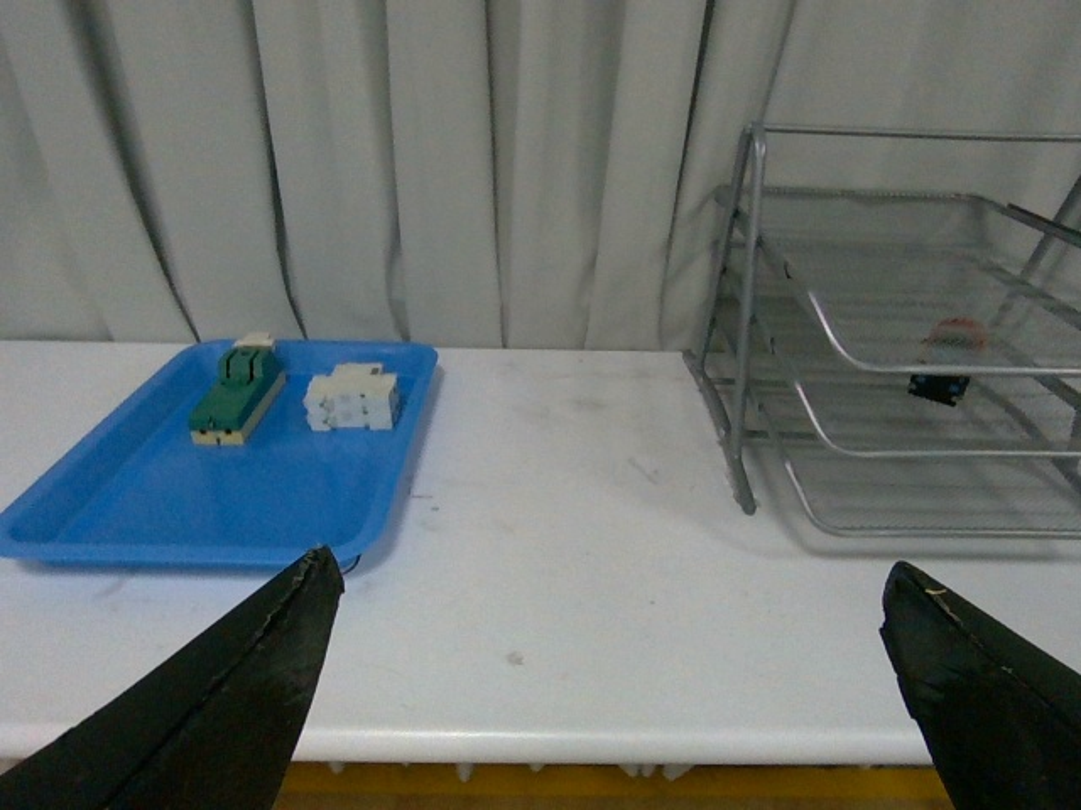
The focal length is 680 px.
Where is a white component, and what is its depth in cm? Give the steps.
Pixel: (358, 395)
Edges: (306, 396), (397, 396)
Span in the image = 397 - 306 = 91 px
Real span ≈ 8.1 cm
Distance from the camera = focal length * real span / span in the image = 680 * 8.1 / 91 = 60.5 cm
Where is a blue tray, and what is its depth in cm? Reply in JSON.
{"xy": [137, 496], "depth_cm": 52.8}
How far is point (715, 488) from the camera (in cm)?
55.2
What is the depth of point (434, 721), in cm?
36.3
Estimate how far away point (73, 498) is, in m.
0.508
